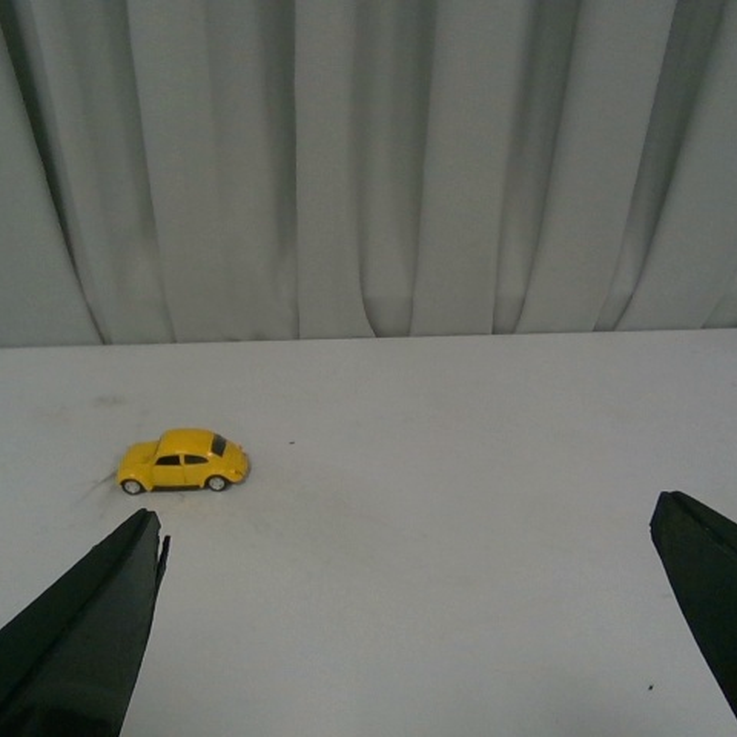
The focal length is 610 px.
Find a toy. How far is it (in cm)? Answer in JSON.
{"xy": [189, 456], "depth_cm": 45.5}
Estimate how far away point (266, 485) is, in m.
0.485
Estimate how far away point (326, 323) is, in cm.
66.7
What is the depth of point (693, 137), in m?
0.570
